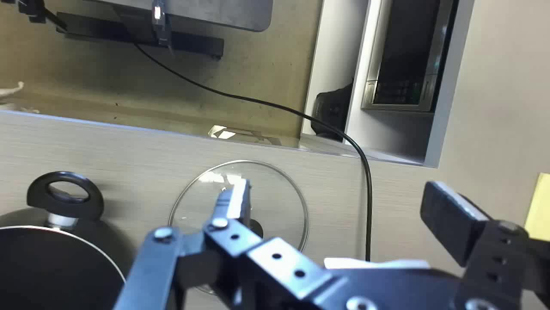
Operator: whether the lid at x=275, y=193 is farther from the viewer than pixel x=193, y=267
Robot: Yes
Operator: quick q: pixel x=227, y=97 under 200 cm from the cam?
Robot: Yes
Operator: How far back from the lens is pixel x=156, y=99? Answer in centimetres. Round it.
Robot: About 126 cm
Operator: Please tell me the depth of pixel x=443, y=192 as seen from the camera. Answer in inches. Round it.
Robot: About 6 in
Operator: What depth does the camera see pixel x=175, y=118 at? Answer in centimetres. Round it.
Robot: About 129 cm
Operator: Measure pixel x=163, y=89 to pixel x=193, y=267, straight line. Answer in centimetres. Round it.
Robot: About 126 cm
